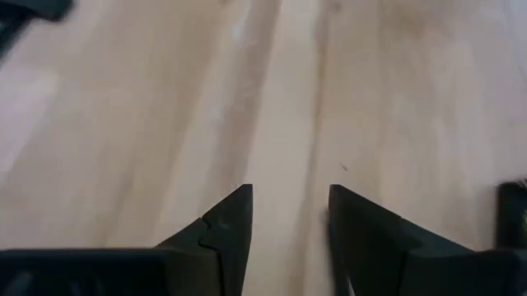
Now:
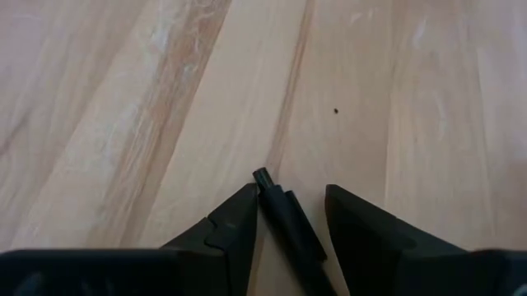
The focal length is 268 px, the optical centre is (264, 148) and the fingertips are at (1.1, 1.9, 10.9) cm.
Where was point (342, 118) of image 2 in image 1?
[349, 173]
